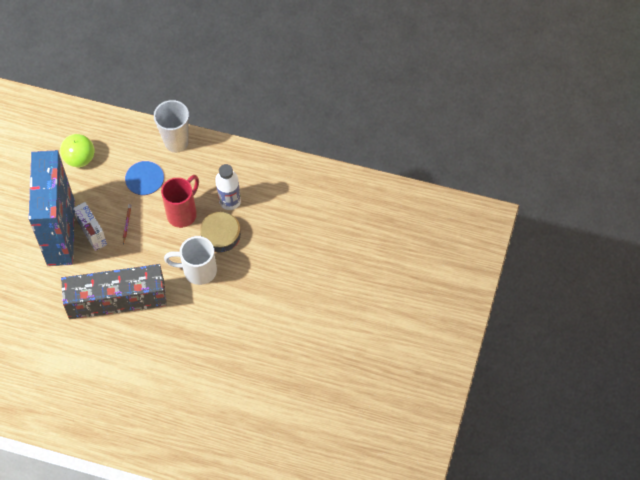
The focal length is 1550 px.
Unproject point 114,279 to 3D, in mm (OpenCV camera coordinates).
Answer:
(-426, 82, 3201)

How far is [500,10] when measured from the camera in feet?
14.222

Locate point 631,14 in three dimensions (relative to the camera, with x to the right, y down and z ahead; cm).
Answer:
(87.1, -63.0, 431.9)

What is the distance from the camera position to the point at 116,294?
3.185 metres

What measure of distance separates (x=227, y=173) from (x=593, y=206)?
3.956 ft

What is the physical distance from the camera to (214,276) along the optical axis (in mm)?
3282

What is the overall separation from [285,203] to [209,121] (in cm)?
88.5

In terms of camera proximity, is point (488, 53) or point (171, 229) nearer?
point (171, 229)

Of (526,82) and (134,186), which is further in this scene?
(526,82)

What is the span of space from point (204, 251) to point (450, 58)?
4.157 ft

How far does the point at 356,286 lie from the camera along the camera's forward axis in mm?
3267

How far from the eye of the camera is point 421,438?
3.107 m

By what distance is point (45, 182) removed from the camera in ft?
10.349

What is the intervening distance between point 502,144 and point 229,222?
1094mm

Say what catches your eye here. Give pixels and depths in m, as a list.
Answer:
- mug (180, 200): 3.362 m

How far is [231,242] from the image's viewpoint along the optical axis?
3286 millimetres

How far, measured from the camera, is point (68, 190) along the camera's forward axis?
3.297m

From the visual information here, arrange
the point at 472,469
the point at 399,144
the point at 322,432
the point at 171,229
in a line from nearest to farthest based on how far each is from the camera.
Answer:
the point at 322,432 < the point at 171,229 < the point at 472,469 < the point at 399,144
